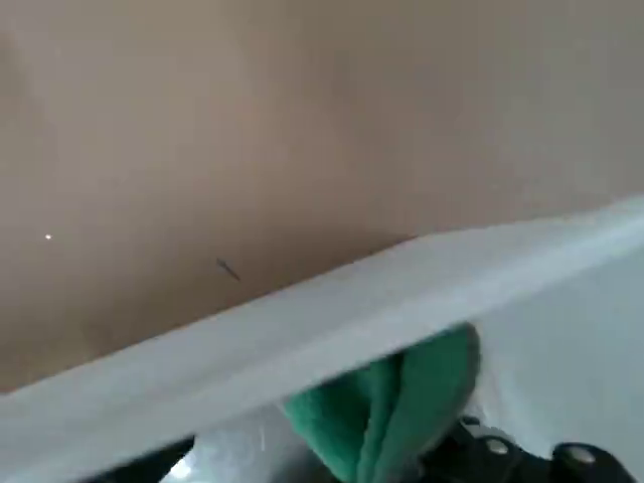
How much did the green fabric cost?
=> The photo doesn't show its price, so I can't tell.
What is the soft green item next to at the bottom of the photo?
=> Black gripper parts
For this photo, is point (242, 316) or point (588, 34) closer to the camera?
=> Pretty sure it's point (242, 316).
Pick the nearer of the spot at (332, 311) and point (454, 111).
=> The spot at (332, 311) is nearer the lens.
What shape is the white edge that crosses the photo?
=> It is a long, slanting band with a slight bend in it.
Is distance camera to point (473, 459) smaller than 40 mm? Answer yes or no.
=> No.
Okay, point (368, 279) versus point (628, 20): which one's closer to the camera?
=> That's point (368, 279).
